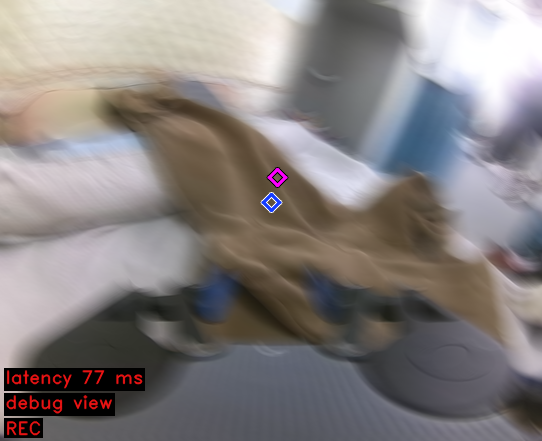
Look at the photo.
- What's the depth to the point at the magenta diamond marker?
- 341 mm
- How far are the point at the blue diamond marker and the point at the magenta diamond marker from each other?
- 38 mm
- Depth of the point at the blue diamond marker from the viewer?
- 327 mm
